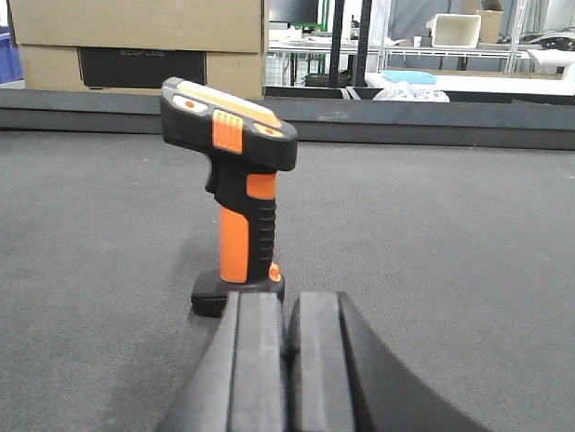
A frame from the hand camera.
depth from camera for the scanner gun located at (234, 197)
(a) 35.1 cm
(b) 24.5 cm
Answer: a
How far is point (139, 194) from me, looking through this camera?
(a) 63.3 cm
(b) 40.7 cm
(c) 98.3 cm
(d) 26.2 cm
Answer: a
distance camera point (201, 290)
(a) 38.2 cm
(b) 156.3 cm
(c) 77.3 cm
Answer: a
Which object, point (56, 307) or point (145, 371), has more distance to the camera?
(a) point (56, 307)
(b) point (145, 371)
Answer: a
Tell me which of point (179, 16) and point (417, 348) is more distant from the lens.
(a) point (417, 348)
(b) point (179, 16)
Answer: b
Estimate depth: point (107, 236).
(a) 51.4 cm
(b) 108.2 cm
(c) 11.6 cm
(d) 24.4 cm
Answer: a
